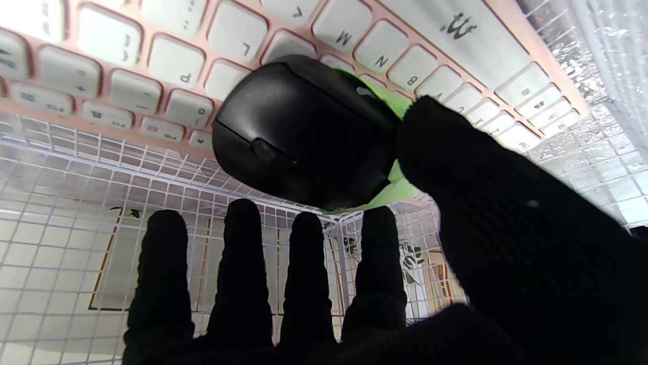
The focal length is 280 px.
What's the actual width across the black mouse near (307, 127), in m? 0.066 m
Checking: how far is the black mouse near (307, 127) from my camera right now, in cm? 9.6 cm
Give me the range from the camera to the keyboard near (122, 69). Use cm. 9.2 cm
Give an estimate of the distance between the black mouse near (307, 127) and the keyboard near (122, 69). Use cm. 6.5 cm
